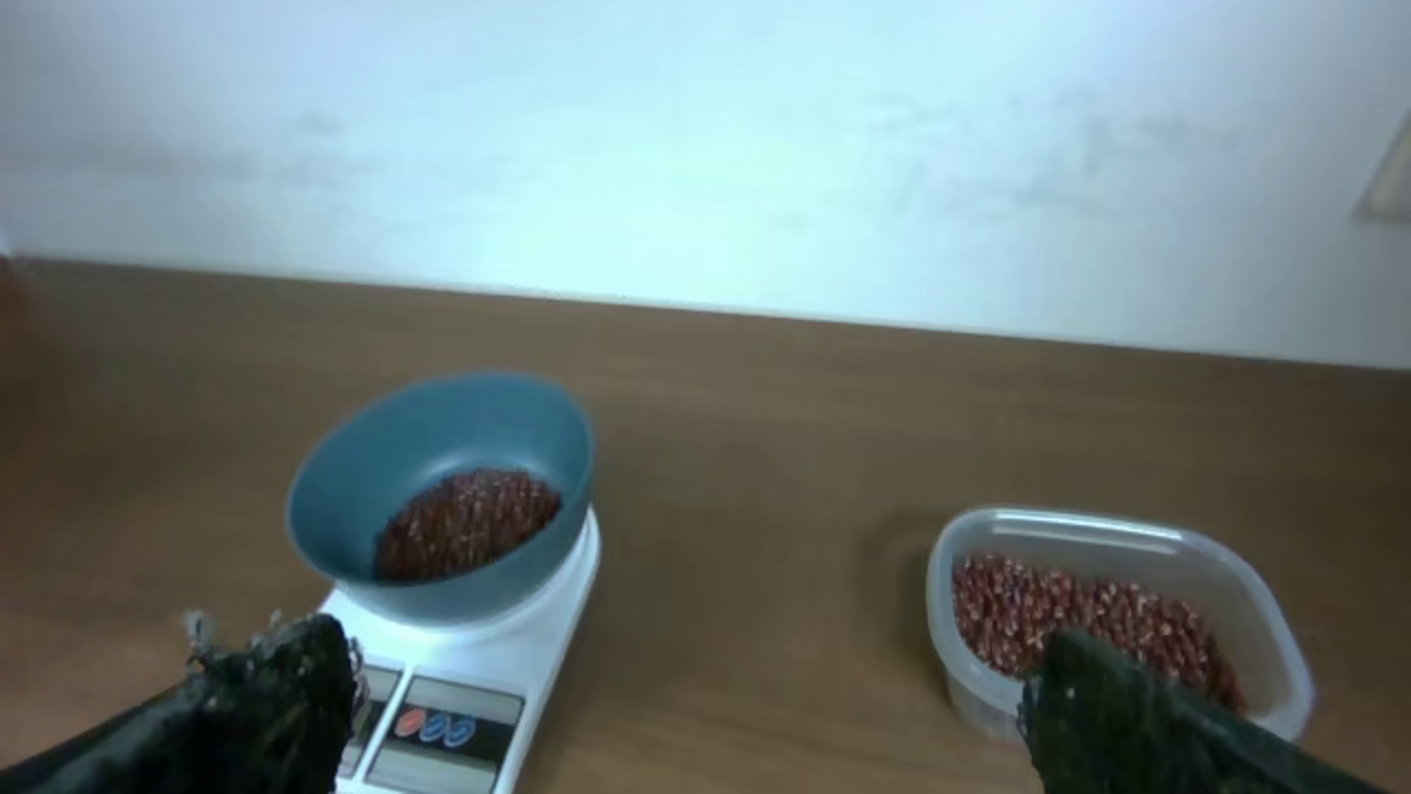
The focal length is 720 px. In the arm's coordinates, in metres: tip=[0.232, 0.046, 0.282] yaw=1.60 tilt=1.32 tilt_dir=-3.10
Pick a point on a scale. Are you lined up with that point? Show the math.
Scale: pixel (457, 676)
Where the gripper would land if lowered vertically: below the picture
Error right in the picture ≈ -0.145 m
Error up in the picture ≈ 0.152 m
Picture right, in the arm's axes = (cos(yaw), sin(yaw)) = (cos(1.60), sin(1.60)) = (-0.029, 1.000)
Picture up, in the arm's axes = (-sin(yaw), cos(yaw)) = (-1.000, -0.029)
Move = error right × picture right + error up × picture up = -0.145 × (-0.029, 1.000) + 0.152 × (-1.000, -0.029) = (-0.148, -0.149) m
New position = tip + move = (0.232, 0.046) + (-0.148, -0.149) = (0.084, -0.103) m
Length of the move = √((-0.148)² + (-0.149)²) = 0.210 m
Lined up (within 0.02 m)? 0.210 ≥ 0.02, so no
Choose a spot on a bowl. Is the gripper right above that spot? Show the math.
Bowl: pixel (477, 420)
Where the gripper would land if lowered vertically: below the picture
Error right in the picture ≈ -0.158 m
Error up in the picture ≈ 0.305 m
Picture right, in the arm's axes = (cos(yaw), sin(yaw)) = (cos(1.60), sin(1.60)) = (-0.029, 1.000)
Picture up, in the arm's axes = (-sin(yaw), cos(yaw)) = (-1.000, -0.029)
Move = error right × picture right + error up × picture up = -0.158 × (-0.029, 1.000) + 0.305 × (-1.000, -0.029) = (-0.300, -0.167) m
New position = tip + move = (0.232, 0.046) + (-0.300, -0.167) = (-0.068, -0.121) m
Length of the move = √((-0.300)² + (-0.167)²) = 0.343 m
Lined up (within 0.02 m)? 0.343 ≥ 0.02, so no
